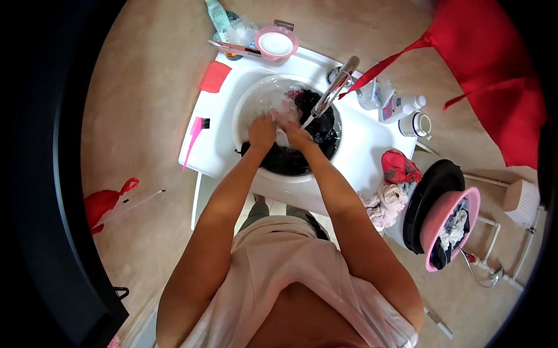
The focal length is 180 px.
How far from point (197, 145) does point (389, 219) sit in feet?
2.311

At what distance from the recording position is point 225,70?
51.8 cm

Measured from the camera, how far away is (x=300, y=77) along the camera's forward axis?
1.707 feet

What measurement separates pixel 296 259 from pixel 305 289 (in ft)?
0.190

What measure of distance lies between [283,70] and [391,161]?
480 mm

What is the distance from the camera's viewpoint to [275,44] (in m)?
0.400

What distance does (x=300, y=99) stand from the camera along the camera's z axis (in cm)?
56.1

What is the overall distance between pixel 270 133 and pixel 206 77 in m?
0.292

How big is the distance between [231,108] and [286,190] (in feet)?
1.011

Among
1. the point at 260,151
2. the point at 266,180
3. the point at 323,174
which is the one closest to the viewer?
the point at 323,174

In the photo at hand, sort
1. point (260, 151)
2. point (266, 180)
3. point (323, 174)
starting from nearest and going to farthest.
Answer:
point (323, 174)
point (260, 151)
point (266, 180)

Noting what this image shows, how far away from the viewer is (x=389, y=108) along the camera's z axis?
0.478 m

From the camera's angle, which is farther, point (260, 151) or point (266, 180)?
point (266, 180)

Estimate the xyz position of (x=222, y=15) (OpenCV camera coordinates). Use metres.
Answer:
(-0.157, -0.413, 0.346)

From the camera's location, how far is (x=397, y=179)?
1.724 feet

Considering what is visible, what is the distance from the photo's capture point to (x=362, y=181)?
2.207 feet

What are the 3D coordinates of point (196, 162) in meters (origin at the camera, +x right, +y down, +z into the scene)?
(-0.278, -0.006, 0.551)

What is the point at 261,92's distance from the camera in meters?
0.541

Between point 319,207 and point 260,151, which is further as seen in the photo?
point 319,207

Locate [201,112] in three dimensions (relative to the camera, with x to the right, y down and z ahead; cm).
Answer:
(-25.8, -17.1, 53.4)

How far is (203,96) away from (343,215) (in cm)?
54.2

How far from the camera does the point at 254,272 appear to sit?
243mm
